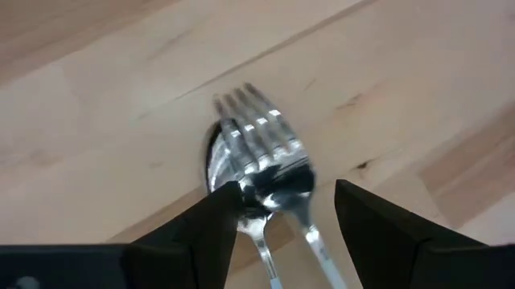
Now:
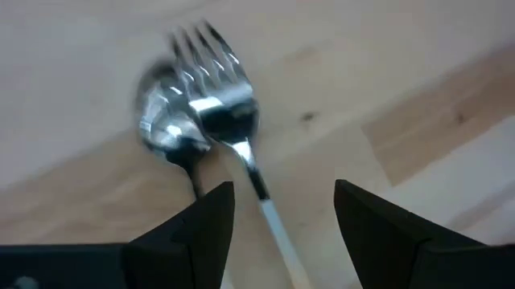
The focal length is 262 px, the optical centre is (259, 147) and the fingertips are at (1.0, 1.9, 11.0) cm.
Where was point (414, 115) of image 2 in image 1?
[472, 154]
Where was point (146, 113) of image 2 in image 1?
[212, 165]
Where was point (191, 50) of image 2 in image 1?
[235, 111]
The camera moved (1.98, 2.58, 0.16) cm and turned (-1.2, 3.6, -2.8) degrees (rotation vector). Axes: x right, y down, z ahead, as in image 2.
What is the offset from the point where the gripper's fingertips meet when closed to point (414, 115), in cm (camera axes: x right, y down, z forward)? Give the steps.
Match in image 1: (472, 154)
Lens distortion: small
With the camera's turn undone = (472, 154) rotated by (1.2, -3.6, 2.8) degrees = (445, 158)
Shift in y = 158 - 115 = 43 px
Pixels from centre = 158 - 147 = 11 px
Depth = (focal length * move down - pixels from centre * move ahead) / shift = (262 * 2.58 - 11 * 0.16) / 43 = (675.96 - 1.76) / 43 = 674.2 / 43 = 15.7 cm
Right of the camera = (x - centre x) * depth / focal length = (414 - 259) * 15.7 / 262 = 9.3 cm
Down from the camera = (y - centre y) * depth / focal length = (115 - 147) * 15.7 / 262 = -1.9 cm
Offset = (right, down, depth) - fingertips = (9.3, -1.9, 15.7) - (1.0, 1.9, 11.0) = (8.3, -3.8, 4.7) cm
Would the fingertips close on that exact spot? no
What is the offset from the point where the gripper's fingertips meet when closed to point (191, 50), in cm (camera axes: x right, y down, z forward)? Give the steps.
Match in image 1: (235, 111)
Lens distortion: small
With the camera's turn undone = (235, 111) rotated by (1.2, -3.6, 2.8) degrees = (220, 104)
Shift in y = 104 - 50 = 54 px
Pixels from centre = 104 - 147 = -43 px
Depth = (focal length * move down - pixels from centre * move ahead) / shift = (262 * 2.58 - (-43) * 0.16) / 54 = (675.96 - (-6.88)) / 54 = 682.84 / 54 = 12.6 cm
Right of the camera = (x - centre x) * depth / focal length = (191 - 259) * 12.6 / 262 = -3.3 cm
Down from the camera = (y - centre y) * depth / focal length = (50 - 147) * 12.6 / 262 = -4.7 cm
Offset = (right, down, depth) - fingertips = (-3.3, -4.7, 12.6) - (1.0, 1.9, 11.0) = (-4.3, -6.6, 1.6) cm
Would the fingertips close on that exact spot? no
